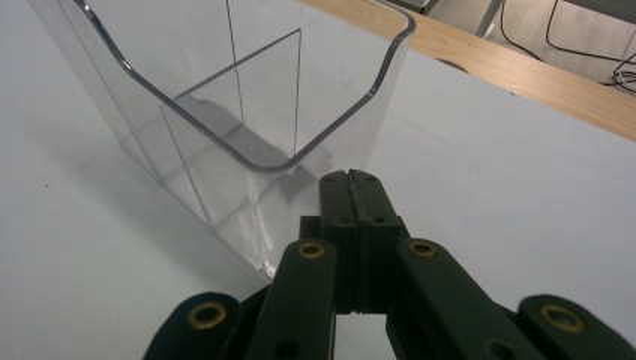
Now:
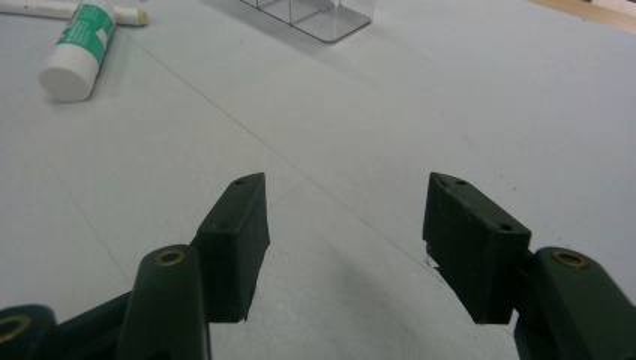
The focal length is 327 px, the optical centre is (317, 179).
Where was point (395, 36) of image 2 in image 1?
[282, 148]
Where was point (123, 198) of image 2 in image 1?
out of view
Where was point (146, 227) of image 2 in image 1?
out of view
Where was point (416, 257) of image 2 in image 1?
out of view
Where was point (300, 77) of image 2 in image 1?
[132, 258]
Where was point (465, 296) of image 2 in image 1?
on the gripper
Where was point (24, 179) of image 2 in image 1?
out of view
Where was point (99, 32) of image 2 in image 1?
out of view
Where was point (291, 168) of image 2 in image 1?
out of view
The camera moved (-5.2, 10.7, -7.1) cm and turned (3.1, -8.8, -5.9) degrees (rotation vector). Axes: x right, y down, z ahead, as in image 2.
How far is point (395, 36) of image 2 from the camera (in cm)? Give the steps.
In image 1: (282, 148)
Lens distortion: small
With the camera's turn undone = (282, 148) rotated by (-3.1, 8.8, 5.9) degrees = (335, 165)
Shift in y = 165 - 36 = 129 px
Pixels from centre = 165 - 179 = -14 px
Depth = (focal length · move down - pixels from centre · move ahead) / shift = (327 · 10.7 - (-14) · (-7.1)) / 129 = (3498.9 - 99.4) / 129 = 3399.5 / 129 = 26.4 cm
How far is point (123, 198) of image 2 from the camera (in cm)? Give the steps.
In image 1: out of view, so can't triangulate
Depth by eye ≈ 16.1 cm
